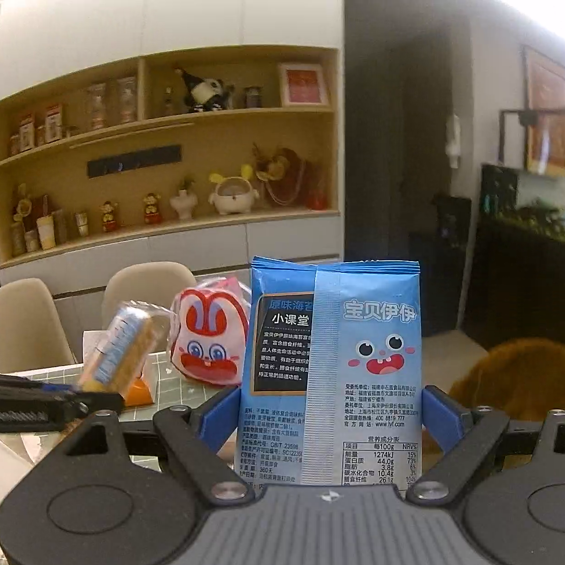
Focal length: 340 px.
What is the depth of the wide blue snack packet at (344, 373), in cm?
13.7
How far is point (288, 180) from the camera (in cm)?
159.8
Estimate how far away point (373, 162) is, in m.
2.60
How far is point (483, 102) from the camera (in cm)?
180.4
